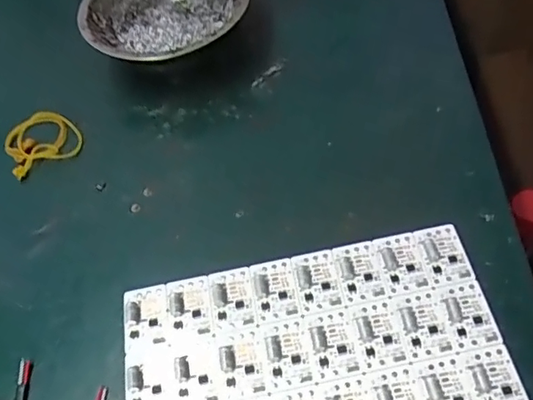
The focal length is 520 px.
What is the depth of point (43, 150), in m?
0.37
